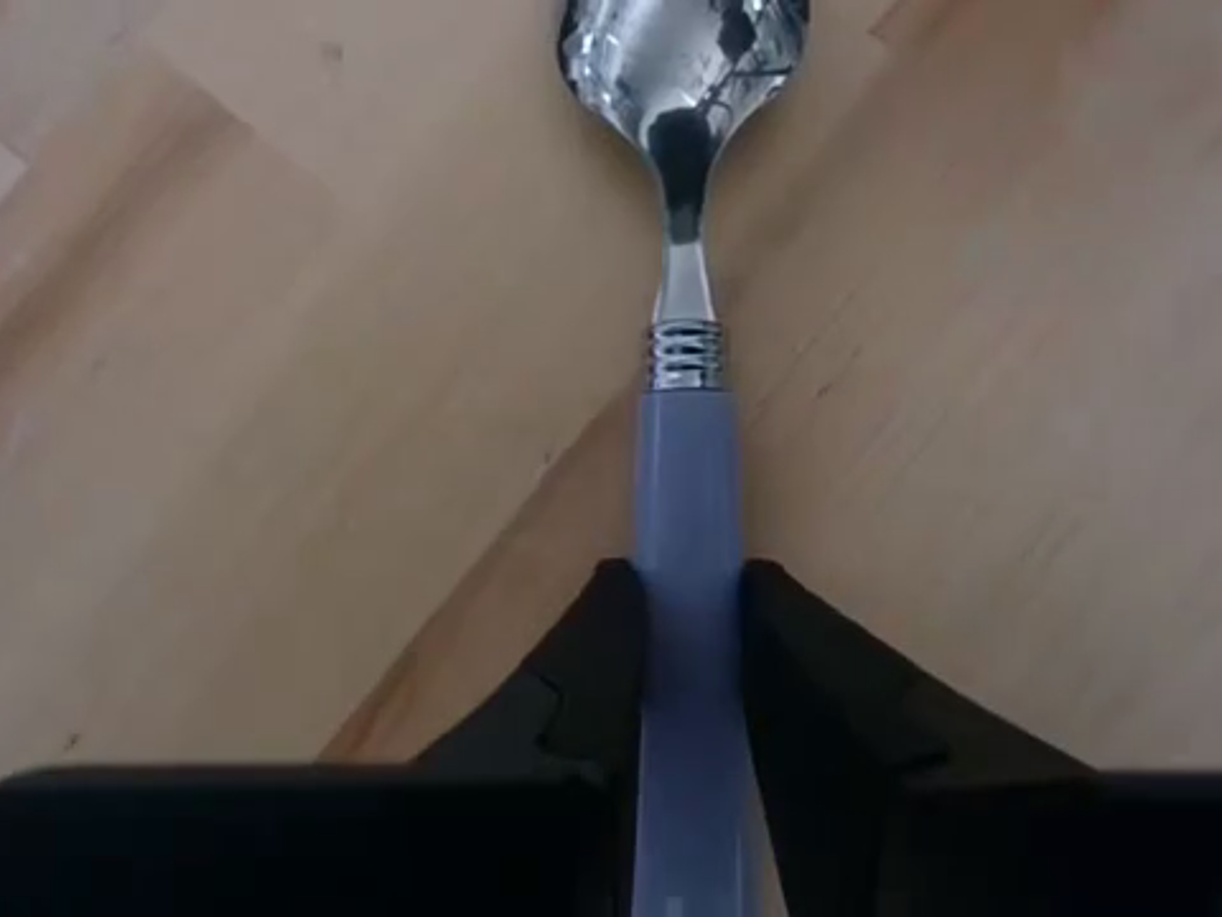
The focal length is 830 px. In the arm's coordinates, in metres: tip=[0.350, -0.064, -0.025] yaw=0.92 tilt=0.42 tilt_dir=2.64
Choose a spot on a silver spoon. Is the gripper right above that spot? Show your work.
Silver spoon: at (675, 64)
Where the gripper would land: (702, 609)
Offset right in the image ≈ -0.001 m
Offset up in the image ≈ 0.063 m
Image right, in the arm's axes = (cos(yaw), sin(yaw)) = (cos(0.92), sin(0.92)) = (0.606, 0.796)
Image up, in the arm's axes = (-sin(yaw), cos(yaw)) = (-0.796, 0.606)
Move = offset right * image right + offset up * image up = -0.001 * (0.606, 0.796) + 0.063 * (-0.796, 0.606) = (-0.051, 0.037) m
Target = tip + move = (0.350, -0.064) + (-0.051, 0.037) = (0.299, -0.027) m
Length of the move = sqrt((-0.051)^2 + 0.037^2) = 0.063 m
Lined up (within 0.02 m)? 0.063 >= 0.02, so no
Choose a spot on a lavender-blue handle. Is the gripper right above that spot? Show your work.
Lavender-blue handle: at (691, 877)
Where the gripper would land: (702, 609)
Offset right in the image ≈ -0.001 m
Offset up in the image ≈ -0.028 m
Image right, in the arm's axes = (cos(yaw), sin(yaw)) = (cos(0.92), sin(0.92)) = (0.606, 0.796)
Image up, in the arm's axes = (-sin(yaw), cos(yaw)) = (-0.796, 0.606)
Move = offset right * image right + offset up * image up = -0.001 * (0.606, 0.796) + (-0.028) * (-0.796, 0.606) = (0.022, -0.018) m
Target = tip + move = (0.350, -0.064) + (0.022, -0.018) = (0.372, -0.082) m
Length of the move = sqrt(0.022^2 + (-0.018)^2) = 0.028 m
Lined up (within 0.02 m)? 0.028 >= 0.02, so no
